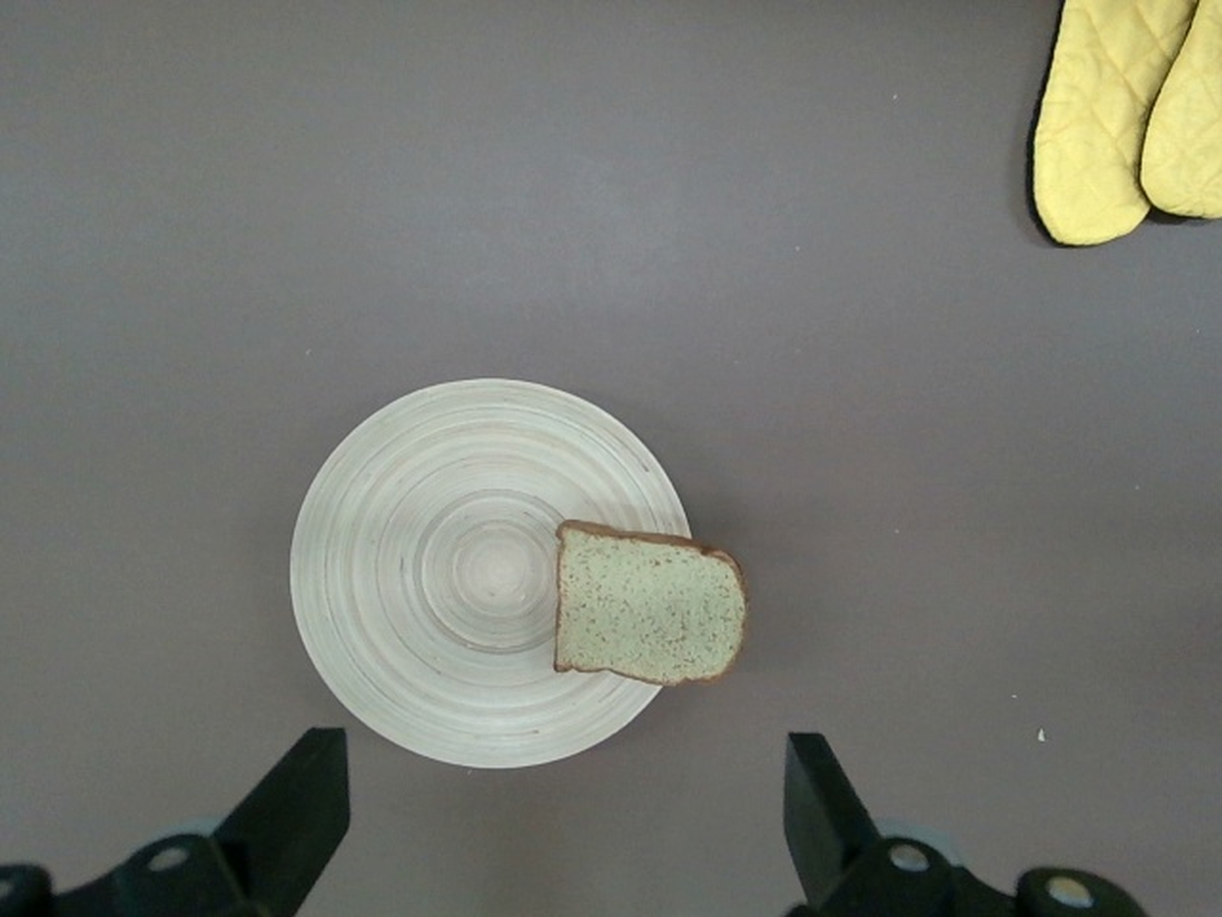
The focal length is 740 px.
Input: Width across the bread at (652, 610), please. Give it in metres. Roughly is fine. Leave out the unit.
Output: 0.14
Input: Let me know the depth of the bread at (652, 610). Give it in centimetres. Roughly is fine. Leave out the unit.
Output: 54
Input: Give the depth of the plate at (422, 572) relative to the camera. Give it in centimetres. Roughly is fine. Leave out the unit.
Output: 57
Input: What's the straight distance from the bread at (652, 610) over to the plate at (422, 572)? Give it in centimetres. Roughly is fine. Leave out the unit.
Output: 18
